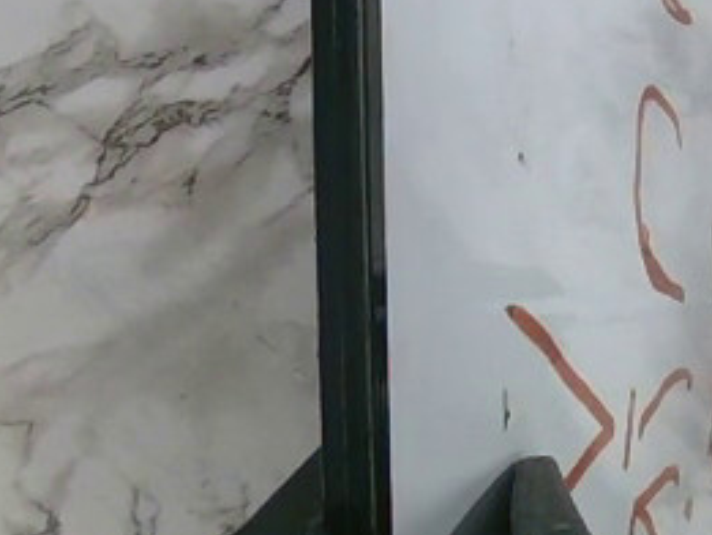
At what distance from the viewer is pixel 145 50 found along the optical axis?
0.318 metres

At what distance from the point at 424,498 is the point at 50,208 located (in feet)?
0.714

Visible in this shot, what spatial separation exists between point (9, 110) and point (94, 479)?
0.344 ft

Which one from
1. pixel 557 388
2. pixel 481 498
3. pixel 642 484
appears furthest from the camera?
pixel 642 484

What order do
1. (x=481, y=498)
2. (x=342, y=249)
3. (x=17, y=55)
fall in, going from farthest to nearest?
(x=17, y=55) > (x=481, y=498) > (x=342, y=249)

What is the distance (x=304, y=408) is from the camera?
326 millimetres

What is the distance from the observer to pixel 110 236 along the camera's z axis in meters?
0.313

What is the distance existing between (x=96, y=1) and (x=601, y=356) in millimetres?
196

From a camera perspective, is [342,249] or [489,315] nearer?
[342,249]

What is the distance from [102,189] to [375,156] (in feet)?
0.710

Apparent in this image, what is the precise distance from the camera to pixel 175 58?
1.049ft

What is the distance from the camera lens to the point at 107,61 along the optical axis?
315 mm

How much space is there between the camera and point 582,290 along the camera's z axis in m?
0.174

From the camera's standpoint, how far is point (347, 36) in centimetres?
10.9

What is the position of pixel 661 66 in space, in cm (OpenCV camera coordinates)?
(6.6, -4.3, 22.7)

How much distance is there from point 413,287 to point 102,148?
21.4 cm

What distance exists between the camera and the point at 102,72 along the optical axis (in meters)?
0.314

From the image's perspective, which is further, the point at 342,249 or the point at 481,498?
the point at 481,498

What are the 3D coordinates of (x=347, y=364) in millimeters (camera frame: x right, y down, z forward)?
(-1, 10, 108)

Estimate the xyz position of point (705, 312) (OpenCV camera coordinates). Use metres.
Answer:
(0.089, 0.011, 0.264)

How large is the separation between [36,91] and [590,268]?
18.9 centimetres

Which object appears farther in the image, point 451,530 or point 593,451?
point 593,451

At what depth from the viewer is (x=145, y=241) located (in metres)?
0.316
